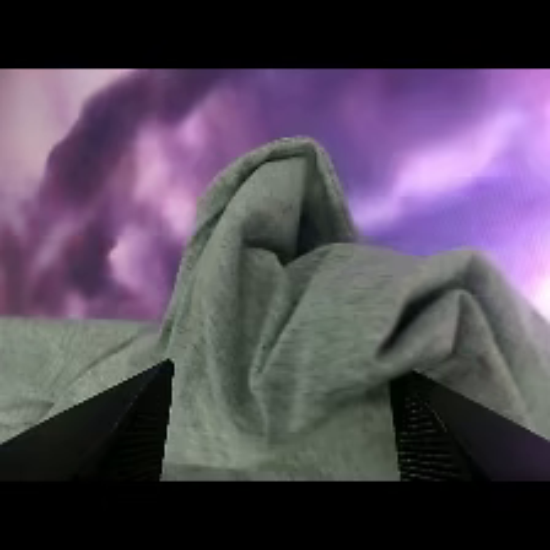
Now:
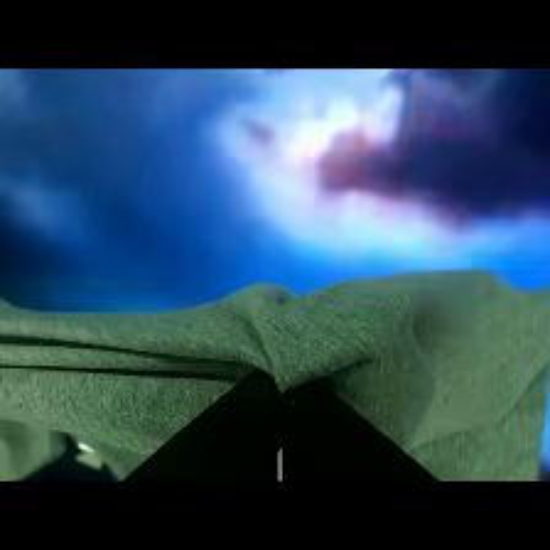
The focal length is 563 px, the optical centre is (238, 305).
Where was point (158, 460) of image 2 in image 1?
on the gripper
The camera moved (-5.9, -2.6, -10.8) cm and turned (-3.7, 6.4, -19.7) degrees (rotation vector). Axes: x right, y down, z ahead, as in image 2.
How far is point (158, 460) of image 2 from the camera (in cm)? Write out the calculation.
Match in image 1: it moves with the camera, so can't triangulate
Depth by eye ≈ 10.9 cm
